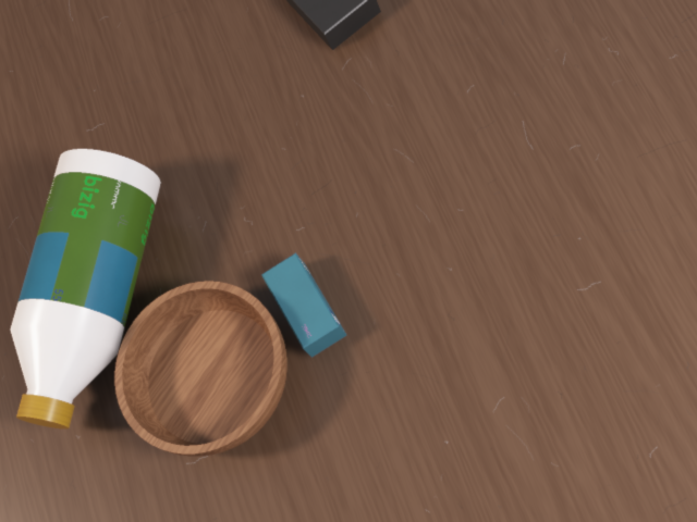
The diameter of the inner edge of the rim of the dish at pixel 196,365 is 9.1 cm.
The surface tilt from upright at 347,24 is 1°.
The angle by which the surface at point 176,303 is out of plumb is 8°.
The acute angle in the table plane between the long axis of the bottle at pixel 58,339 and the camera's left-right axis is 80°.
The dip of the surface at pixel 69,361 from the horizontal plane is 53°.
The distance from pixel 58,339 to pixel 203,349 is 8.3 cm.
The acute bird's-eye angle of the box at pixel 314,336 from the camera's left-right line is 61°.
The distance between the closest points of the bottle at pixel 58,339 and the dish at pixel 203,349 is 0.5 cm.
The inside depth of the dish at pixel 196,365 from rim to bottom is 2.4 cm.
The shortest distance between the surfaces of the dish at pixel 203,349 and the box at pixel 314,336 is 0.6 cm.
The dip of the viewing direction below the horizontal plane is 64°.
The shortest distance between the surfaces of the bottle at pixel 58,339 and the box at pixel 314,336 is 7.7 cm.
